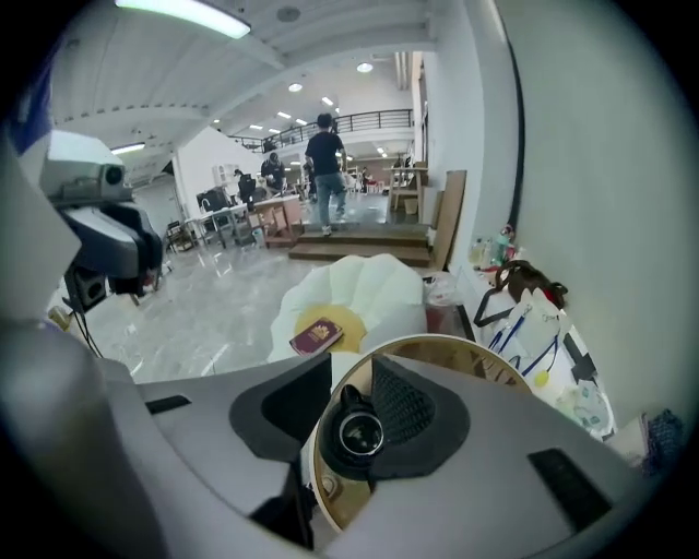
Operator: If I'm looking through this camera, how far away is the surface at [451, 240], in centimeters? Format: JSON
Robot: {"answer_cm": 135.3}
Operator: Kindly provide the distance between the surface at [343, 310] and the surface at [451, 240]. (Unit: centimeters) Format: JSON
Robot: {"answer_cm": 115.0}
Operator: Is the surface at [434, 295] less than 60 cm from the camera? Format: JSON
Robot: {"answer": false}
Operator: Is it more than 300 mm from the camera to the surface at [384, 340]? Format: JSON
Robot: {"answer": true}
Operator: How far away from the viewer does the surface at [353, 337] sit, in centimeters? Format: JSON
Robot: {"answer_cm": 81.6}
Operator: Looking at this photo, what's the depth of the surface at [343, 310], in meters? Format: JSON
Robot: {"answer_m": 0.999}
